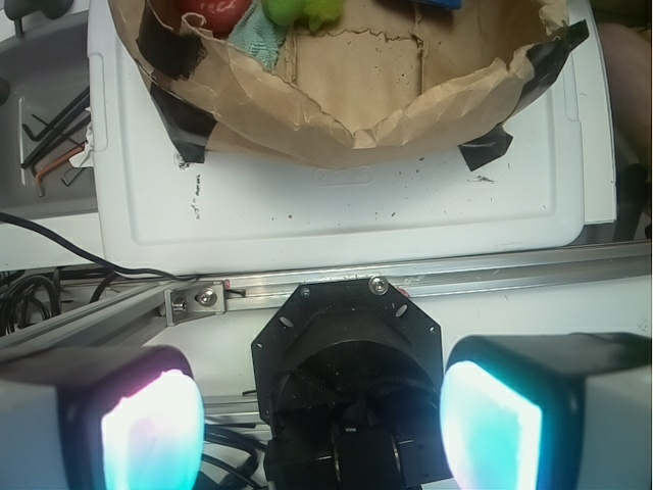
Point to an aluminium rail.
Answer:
(429, 274)

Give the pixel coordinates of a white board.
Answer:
(347, 209)

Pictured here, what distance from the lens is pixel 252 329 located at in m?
0.310

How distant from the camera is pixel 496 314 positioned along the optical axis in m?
0.298

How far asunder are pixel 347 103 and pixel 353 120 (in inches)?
0.62

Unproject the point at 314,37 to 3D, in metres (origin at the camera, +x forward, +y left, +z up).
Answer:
(0.280, -0.004, 0.181)

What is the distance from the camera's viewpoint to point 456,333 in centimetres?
29.9

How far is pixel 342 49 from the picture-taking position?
0.918 ft

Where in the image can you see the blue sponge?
[436, 5]

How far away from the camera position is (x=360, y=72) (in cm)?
28.0

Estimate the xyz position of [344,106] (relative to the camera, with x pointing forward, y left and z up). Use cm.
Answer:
(28.0, -2.9, 12.0)

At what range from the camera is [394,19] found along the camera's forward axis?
278 mm

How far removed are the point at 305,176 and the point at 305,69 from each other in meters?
0.089

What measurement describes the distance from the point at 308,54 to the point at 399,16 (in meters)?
0.085

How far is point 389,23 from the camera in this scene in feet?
0.912

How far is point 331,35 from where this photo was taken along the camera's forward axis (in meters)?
0.279

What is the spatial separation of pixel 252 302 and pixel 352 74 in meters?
0.216
